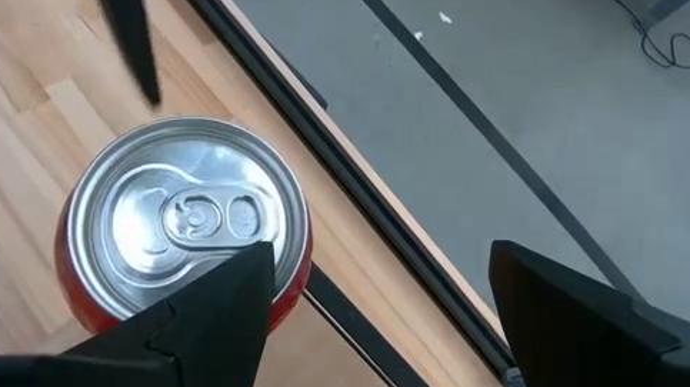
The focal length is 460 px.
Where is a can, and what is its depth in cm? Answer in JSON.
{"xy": [186, 194], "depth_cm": 11.3}
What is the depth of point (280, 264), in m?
0.115
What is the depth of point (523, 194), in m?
1.598
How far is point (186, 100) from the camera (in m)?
0.416
